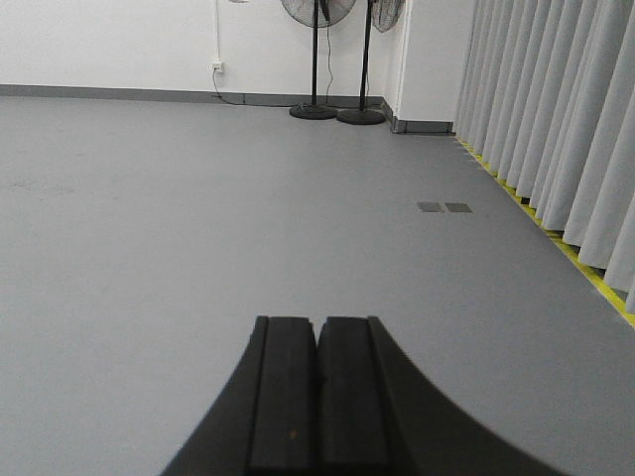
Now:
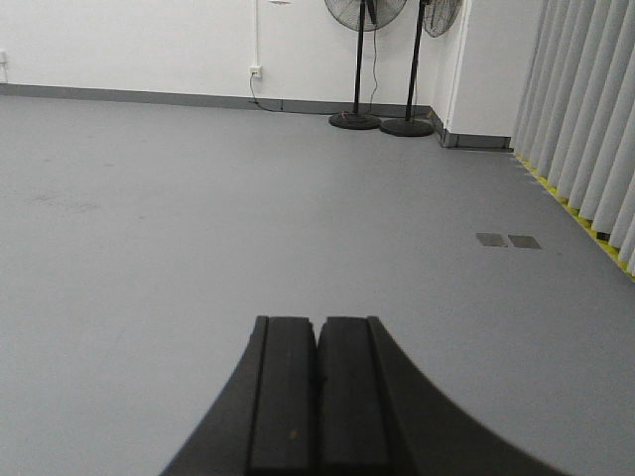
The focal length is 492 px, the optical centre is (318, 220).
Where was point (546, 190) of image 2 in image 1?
[481, 166]
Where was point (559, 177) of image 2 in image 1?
[490, 153]
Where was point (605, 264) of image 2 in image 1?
[524, 222]
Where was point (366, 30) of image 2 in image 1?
[320, 26]
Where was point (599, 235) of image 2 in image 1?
[523, 200]
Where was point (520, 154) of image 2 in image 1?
[461, 136]
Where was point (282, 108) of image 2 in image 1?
[244, 101]
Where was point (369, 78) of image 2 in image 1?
[325, 72]
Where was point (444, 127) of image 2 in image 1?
[394, 115]
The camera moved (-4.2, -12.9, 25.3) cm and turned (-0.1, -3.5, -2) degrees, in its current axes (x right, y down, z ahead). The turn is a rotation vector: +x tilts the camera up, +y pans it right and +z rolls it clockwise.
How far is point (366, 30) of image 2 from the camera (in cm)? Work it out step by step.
Match in image 1: (320, 26)
Lens distortion: small
Corrected for the turn = (320, 26) rotated by (0.1, 3.5, 2) degrees = (357, 25)
Disparity in x = 357 - 366 = -9 px, too small to triangulate
Depth ~ 353.9 cm
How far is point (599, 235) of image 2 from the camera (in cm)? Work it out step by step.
Match in image 1: (523, 200)
Lens distortion: small
Corrected for the turn = (523, 200) rotated by (0.1, 3.5, 2) degrees = (560, 206)
Disparity in x = 560 - 599 = -39 px
Pixels from centre = 560 - 318 = 242 px
Depth = (focal length * move right - pixels from centre * move ahead) / disparity = (492 * (-4.2) - 242 * 25.3) / (-39) = (-2066.4 - 6122.6) / (-39) = -8189 / (-39) = 210.0 cm
